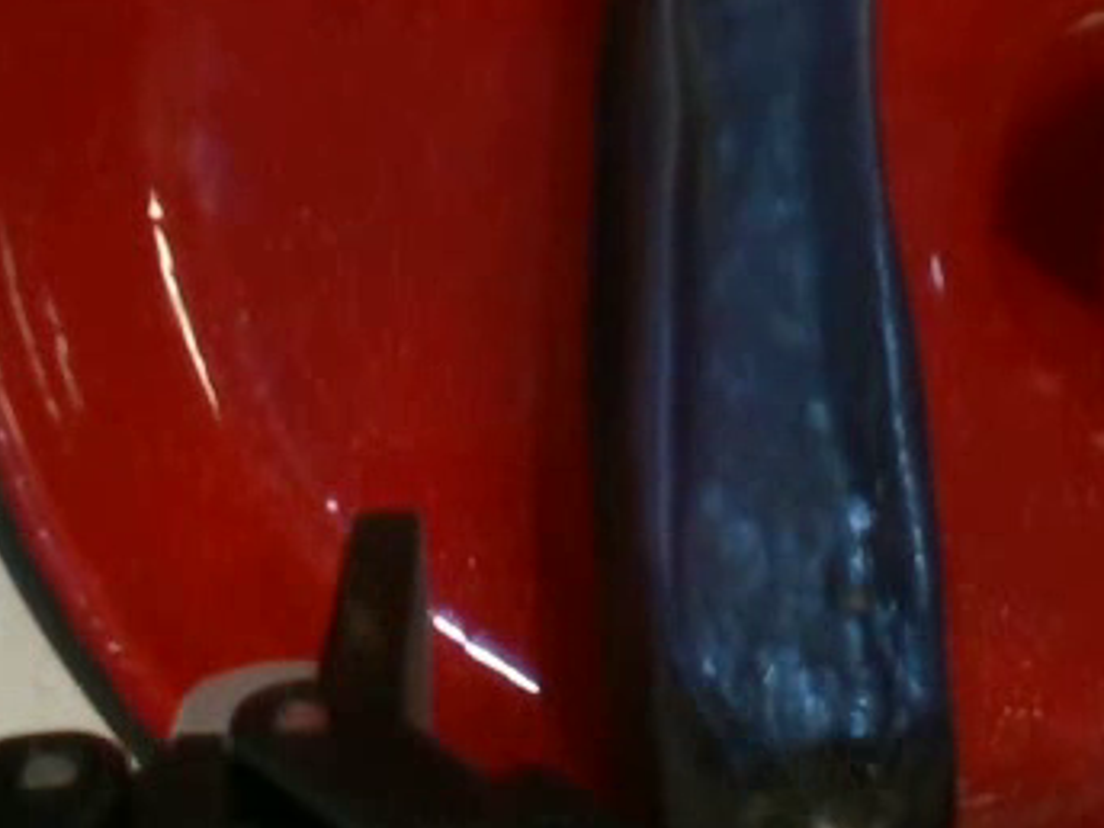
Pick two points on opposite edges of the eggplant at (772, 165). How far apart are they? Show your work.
Physical size ≈ 3.5 cm
Opposite edges: (598, 175), (880, 159)
Size in the image = √((880 - 598)² + (175 - 159)²) = 282 px
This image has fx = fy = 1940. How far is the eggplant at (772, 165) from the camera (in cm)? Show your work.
Distance = focal length × physical size / size in the image = 1940 × 3.5 / 282 = 24.1 cm
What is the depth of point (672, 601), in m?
0.226
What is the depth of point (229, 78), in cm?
26.0
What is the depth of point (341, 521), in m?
0.253
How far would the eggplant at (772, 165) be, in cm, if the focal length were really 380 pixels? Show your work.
Distance = focal length × physical size / size in the image = 380 × 3.5 / 282 = 4.7 cm
